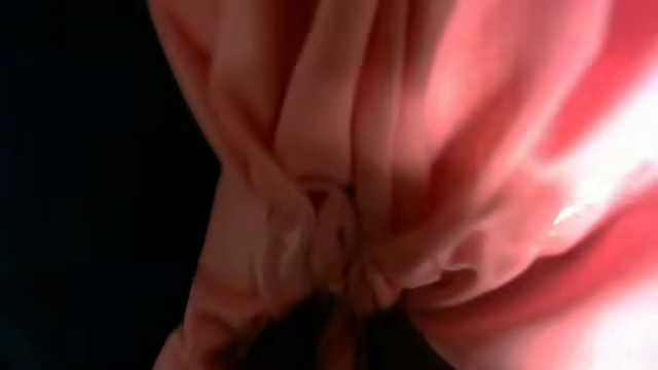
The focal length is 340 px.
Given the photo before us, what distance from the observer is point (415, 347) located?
6.1 cm

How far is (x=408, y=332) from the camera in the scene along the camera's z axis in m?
0.067

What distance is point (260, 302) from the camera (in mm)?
86
